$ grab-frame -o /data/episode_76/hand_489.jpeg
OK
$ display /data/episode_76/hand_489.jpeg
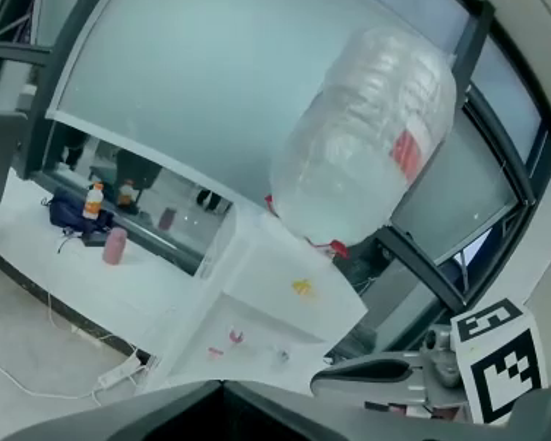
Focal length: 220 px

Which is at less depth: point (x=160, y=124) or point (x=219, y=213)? Between point (x=160, y=124) and point (x=219, y=213), the lens is nearest to point (x=160, y=124).
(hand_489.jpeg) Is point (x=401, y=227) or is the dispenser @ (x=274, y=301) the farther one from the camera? Measured from the camera, the farther of point (x=401, y=227) and the dispenser @ (x=274, y=301) is point (x=401, y=227).
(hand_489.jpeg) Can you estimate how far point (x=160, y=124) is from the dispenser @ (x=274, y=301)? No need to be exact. distance from the dispenser @ (x=274, y=301) to point (x=160, y=124) is roughly 94 centimeters
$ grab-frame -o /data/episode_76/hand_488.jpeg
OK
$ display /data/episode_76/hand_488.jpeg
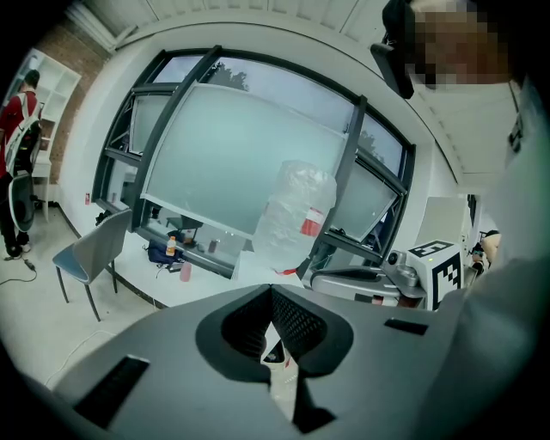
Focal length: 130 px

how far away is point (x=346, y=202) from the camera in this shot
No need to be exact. The camera is separated from point (x=346, y=202) by 125 centimeters.
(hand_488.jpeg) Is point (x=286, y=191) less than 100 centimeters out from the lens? yes
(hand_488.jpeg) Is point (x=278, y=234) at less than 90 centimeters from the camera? yes
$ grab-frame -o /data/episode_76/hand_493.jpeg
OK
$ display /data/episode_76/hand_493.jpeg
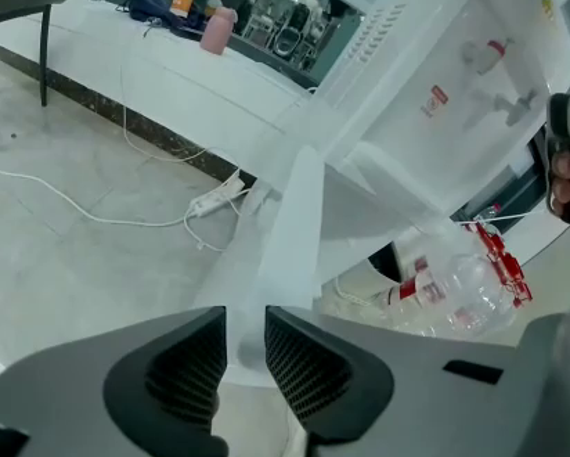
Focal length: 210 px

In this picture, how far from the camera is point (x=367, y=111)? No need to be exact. Judging by eye, point (x=367, y=111) is 24 centimeters from the camera.
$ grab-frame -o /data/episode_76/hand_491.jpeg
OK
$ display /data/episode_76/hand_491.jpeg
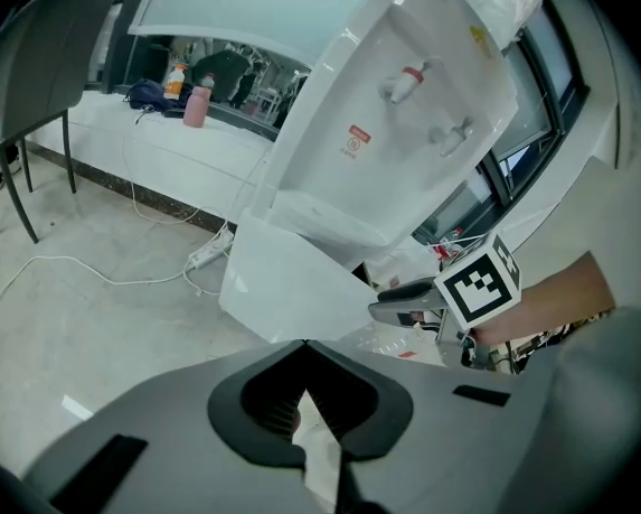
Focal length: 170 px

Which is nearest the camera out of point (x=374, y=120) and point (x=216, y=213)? Between point (x=374, y=120) and point (x=216, y=213), the one closer to the camera is point (x=374, y=120).
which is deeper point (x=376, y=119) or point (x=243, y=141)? Between point (x=376, y=119) and point (x=243, y=141), the more distant from the lens is point (x=243, y=141).
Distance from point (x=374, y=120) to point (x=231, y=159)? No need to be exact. A straight line from point (x=231, y=159) to point (x=374, y=120) would be 48 centimeters long.
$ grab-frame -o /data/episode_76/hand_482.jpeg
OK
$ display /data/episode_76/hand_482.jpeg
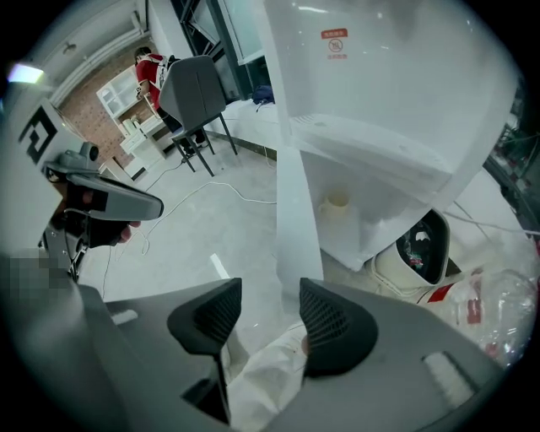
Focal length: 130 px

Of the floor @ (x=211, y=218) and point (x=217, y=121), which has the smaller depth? Comparing the floor @ (x=211, y=218) with point (x=217, y=121), the nearer to the camera is the floor @ (x=211, y=218).
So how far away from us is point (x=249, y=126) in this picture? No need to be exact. Seen from the camera, point (x=249, y=126) lies at a depth of 85 centimeters.
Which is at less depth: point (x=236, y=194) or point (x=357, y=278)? For point (x=236, y=194) versus point (x=357, y=278), closer to the camera is point (x=357, y=278).
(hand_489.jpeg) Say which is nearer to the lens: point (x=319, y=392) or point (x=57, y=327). Between point (x=57, y=327) and point (x=319, y=392), the nearer to the camera turns out to be point (x=319, y=392).
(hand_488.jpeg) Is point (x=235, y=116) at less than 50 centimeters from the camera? no
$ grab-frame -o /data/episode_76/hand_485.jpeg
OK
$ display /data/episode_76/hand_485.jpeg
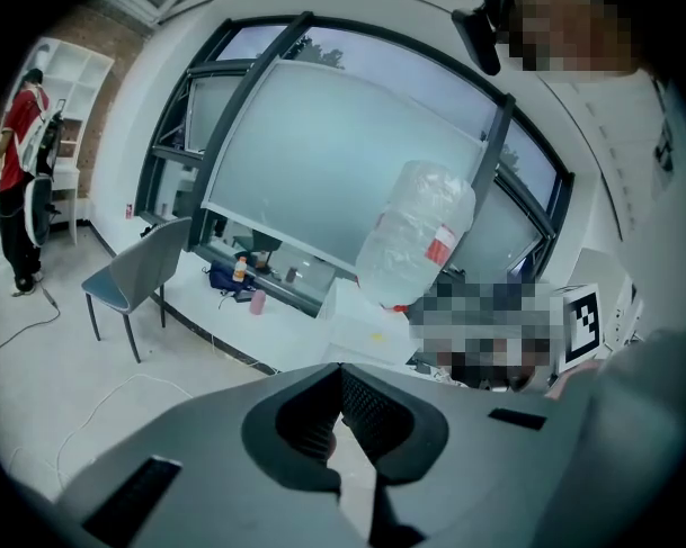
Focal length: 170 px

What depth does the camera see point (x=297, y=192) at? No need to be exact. From the lens, point (x=297, y=192) is about 100 centimeters away.
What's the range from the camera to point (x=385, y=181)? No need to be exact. Point (x=385, y=181) lies at roughly 96 centimeters from the camera.
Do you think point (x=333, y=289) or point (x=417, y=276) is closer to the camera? For point (x=333, y=289) versus point (x=417, y=276), closer to the camera is point (x=417, y=276).
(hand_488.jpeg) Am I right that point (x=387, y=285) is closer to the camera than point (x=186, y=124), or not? yes
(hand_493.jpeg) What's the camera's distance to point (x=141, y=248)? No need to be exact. The estimated depth of point (x=141, y=248) from the camera is 45 centimeters.
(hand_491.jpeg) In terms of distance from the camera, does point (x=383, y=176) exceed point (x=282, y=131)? yes
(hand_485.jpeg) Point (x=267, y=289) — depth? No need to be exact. Point (x=267, y=289) sits 112 centimeters from the camera.
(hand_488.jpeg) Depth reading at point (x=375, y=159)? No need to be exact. The camera is separated from point (x=375, y=159) by 98 centimeters.
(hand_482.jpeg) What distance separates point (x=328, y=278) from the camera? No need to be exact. The camera depth at point (x=328, y=278) is 43 centimeters.
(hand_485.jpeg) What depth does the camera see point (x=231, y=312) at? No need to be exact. In camera coordinates, point (x=231, y=312) has a depth of 84 centimeters.
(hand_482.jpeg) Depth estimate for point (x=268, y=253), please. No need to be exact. Along the camera's viewing axis, point (x=268, y=253) is 54 centimeters out.
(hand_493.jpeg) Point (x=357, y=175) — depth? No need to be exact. Seen from the camera, point (x=357, y=175) lies at a depth of 31 centimeters.
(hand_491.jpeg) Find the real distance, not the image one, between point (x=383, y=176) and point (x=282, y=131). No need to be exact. Between point (x=383, y=176) and point (x=282, y=131), the distance is 17 centimeters.
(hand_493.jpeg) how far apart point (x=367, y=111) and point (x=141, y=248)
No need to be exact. A straight line from point (x=367, y=111) to point (x=141, y=248) would be 55 centimeters long.
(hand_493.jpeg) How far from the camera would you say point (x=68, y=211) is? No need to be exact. The distance between the camera and point (x=68, y=211) comes out to 37 centimeters.
